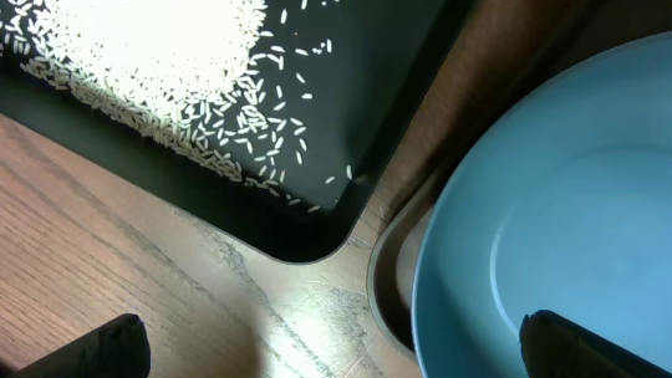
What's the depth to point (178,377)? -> 23.9 centimeters
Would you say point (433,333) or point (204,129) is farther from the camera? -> Point (204,129)
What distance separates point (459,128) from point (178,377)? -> 21.4 centimeters
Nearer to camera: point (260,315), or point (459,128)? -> Point (459,128)
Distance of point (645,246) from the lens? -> 18.9 centimeters
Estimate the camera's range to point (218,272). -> 22.3 centimeters
